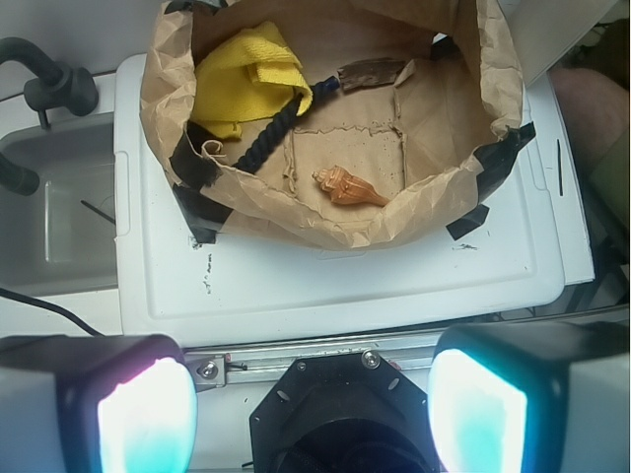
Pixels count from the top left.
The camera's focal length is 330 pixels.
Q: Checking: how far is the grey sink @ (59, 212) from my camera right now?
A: 0.384 meters
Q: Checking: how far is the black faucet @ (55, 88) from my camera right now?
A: 0.294 meters
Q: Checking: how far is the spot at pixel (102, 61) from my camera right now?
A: 0.323 meters
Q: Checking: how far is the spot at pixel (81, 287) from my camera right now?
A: 0.310 meters
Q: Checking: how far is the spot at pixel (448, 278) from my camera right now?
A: 0.285 meters
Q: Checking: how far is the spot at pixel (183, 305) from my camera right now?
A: 0.291 meters
